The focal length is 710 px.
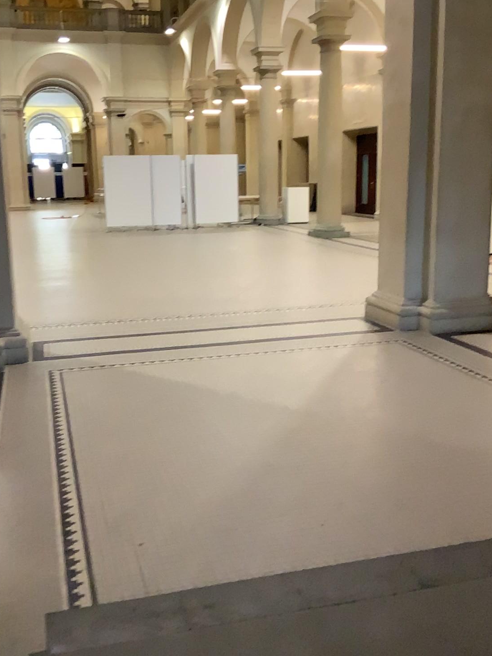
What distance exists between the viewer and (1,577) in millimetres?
2700

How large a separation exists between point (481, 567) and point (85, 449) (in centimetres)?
210

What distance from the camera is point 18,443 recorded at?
158 inches

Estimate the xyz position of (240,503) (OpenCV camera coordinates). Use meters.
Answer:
(-0.03, 0.79, 3.27)

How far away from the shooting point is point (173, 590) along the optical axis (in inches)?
103

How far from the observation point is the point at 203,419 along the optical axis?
4.36 meters

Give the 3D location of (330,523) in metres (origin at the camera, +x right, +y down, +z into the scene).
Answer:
(0.36, 0.83, 3.08)

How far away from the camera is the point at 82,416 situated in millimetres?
4458

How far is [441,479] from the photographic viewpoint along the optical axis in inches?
138

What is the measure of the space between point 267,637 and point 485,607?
78 cm

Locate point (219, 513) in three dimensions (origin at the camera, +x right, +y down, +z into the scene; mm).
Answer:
(-116, 815, 3171)

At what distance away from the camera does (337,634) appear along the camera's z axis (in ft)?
7.85

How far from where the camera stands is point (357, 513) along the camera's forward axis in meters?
3.18

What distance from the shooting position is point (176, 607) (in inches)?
99.2

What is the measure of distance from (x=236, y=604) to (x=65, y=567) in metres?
0.70
